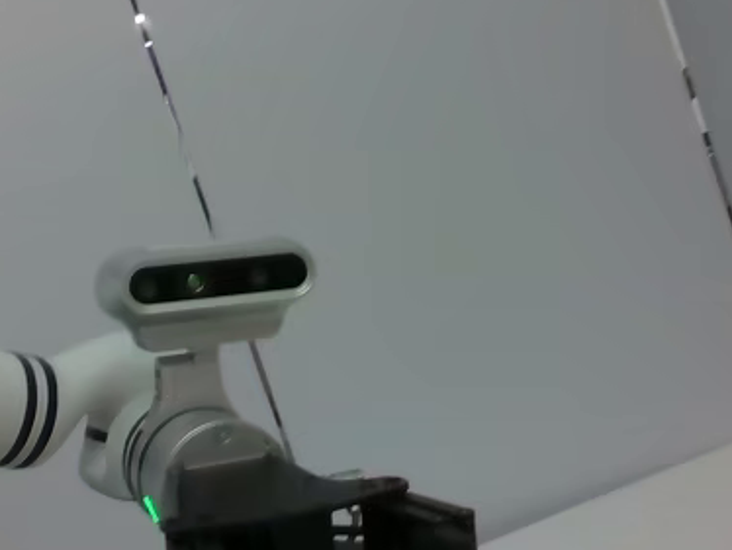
(1) Estimate the camera's range to the surface at <451, 494>. (in centimetres)
Solution: roughly 93.4 cm
(2) Distance of the surface at <468, 51> from the lens? (in centimetres)
Solution: roughly 91.7 cm
(3) So which is further, the surface at <96, 359> or the surface at <120, 85>?
Solution: the surface at <120, 85>
(4) How far are the surface at <503, 374> and the surface at <96, 359> from each other? (in centimetres)
Solution: roughly 41.6 cm
(5) How far is the surface at <605, 44> from me, looking through this camera? (in centimetres)
Solution: roughly 94.3 cm
